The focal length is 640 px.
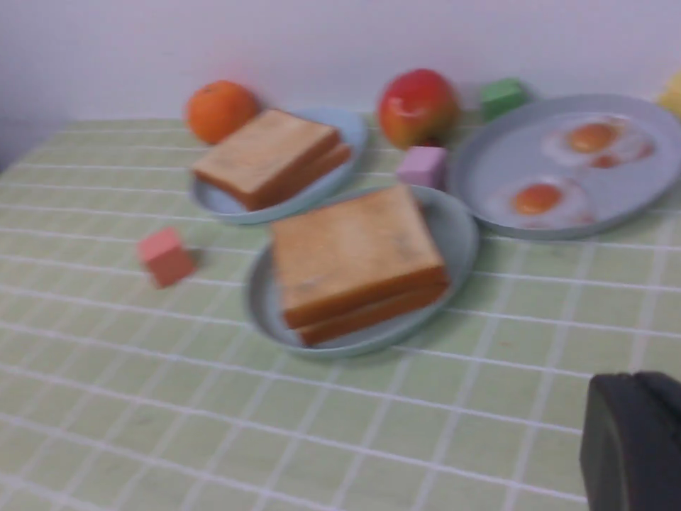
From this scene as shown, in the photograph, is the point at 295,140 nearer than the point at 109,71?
Yes

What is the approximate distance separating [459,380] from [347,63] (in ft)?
1.343

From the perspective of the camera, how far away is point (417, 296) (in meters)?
0.460

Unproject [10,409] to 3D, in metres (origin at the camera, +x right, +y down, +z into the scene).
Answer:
(-0.264, 0.124, 0.531)

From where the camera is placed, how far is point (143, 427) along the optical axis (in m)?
0.472

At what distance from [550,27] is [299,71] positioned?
285 mm

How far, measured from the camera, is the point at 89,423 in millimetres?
492

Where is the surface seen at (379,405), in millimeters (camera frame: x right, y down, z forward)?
(25, 99, 421)

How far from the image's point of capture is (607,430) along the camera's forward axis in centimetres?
9.1

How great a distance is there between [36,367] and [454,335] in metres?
0.359

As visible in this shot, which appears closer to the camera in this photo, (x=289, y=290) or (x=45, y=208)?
(x=289, y=290)

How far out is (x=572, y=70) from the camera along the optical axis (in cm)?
58.9

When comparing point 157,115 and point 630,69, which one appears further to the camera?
point 157,115

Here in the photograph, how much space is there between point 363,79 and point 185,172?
8.96 inches

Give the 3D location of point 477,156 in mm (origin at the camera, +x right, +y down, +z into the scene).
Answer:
(124, -90, 581)

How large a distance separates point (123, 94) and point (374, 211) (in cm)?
53.0

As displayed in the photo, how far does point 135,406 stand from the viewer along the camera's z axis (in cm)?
49.0

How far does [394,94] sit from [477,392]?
302 mm

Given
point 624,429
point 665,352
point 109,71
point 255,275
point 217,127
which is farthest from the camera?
point 109,71

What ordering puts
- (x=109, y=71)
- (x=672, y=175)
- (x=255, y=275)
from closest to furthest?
(x=672, y=175)
(x=255, y=275)
(x=109, y=71)

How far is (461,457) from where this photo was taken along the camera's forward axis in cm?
37.4

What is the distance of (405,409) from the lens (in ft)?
1.352

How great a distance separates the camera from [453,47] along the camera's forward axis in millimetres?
628
